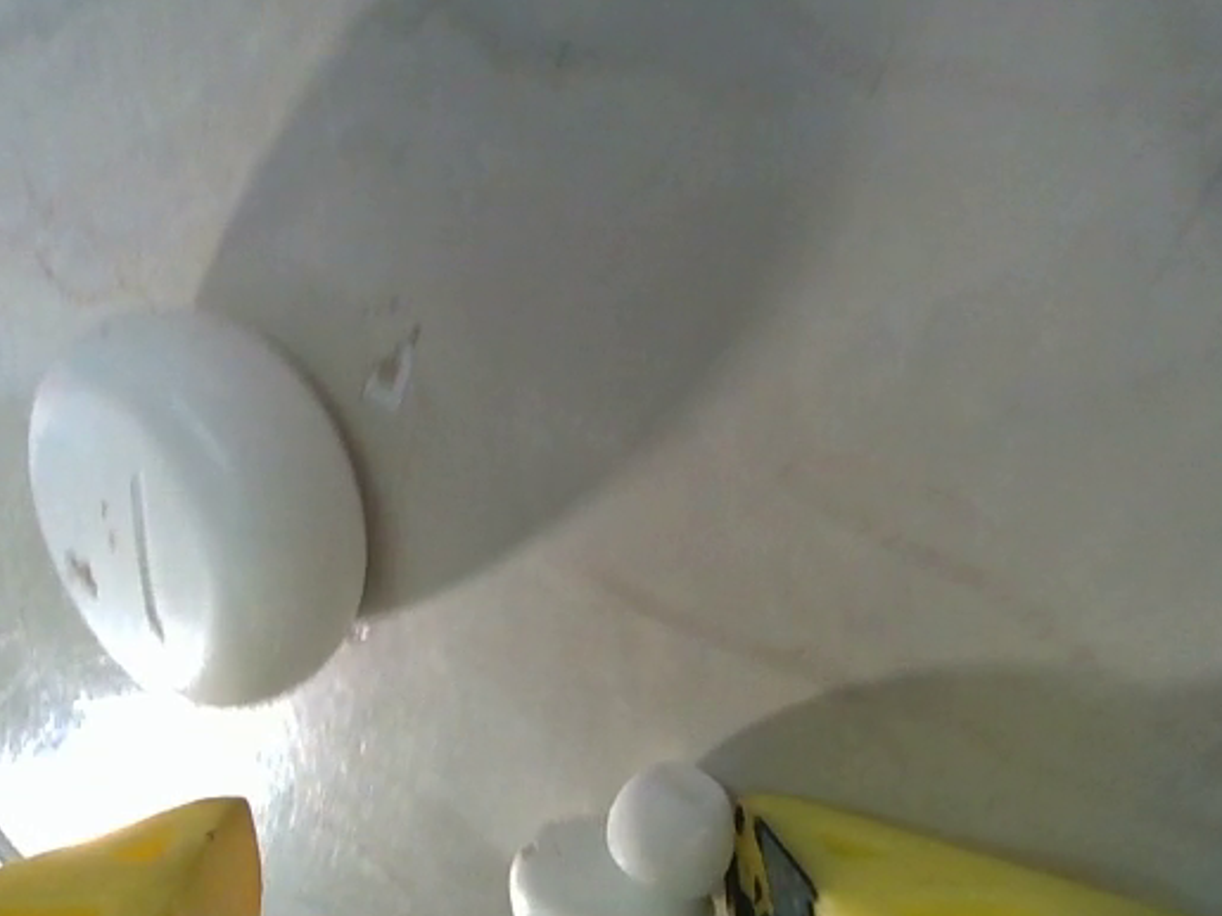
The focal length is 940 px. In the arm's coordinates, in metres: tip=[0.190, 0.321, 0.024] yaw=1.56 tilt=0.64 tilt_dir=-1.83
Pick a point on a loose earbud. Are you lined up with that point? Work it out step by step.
Loose earbud: at (613, 900)
Where the gripper would land if lowered vertically: (567, 776)
Offset right in the picture ≈ 0.012 m
Offset up in the picture ≈ -0.002 m
Picture right, in the arm's axes = (cos(yaw), sin(yaw)) = (cos(1.56), sin(1.56)) = (0.011, 1.000)
Picture up, in the arm's axes = (-sin(yaw), cos(yaw)) = (-1.000, 0.011)
Move = offset right * picture right + offset up * picture up = 0.012 * (0.011, 1.000) + (-0.002) * (-1.000, 0.011) = (0.002, 0.012) m
Target = tip + move = (0.190, 0.321) + (0.002, 0.012) = (0.192, 0.333) m
Distance to move = sqrt(0.002^2 + 0.012^2) = 0.012 m
Lined up (within 0.02 m)? 0.012 < 0.02, so yes
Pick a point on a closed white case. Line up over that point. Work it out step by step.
Closed white case: at (198, 504)
Where the gripper would land if lowered vertically: (567, 776)
Offset right in the picture ≈ -0.033 m
Offset up in the picture ≈ 0.032 m
Picture right, in the arm's axes = (cos(yaw), sin(yaw)) = (cos(1.56), sin(1.56)) = (0.011, 1.000)
Picture up, in the arm's axes = (-sin(yaw), cos(yaw)) = (-1.000, 0.011)
Move = offset right * picture right + offset up * picture up = -0.033 * (0.011, 1.000) + 0.032 * (-1.000, 0.011) = (-0.032, -0.033) m
Target = tip + move = (0.190, 0.321) + (-0.032, -0.033) = (0.158, 0.288) m
Distance to move = sqrt((-0.032)^2 + (-0.033)^2) = 0.046 m
Already lined up (within 0.02 m)? 0.046 >= 0.02, so no
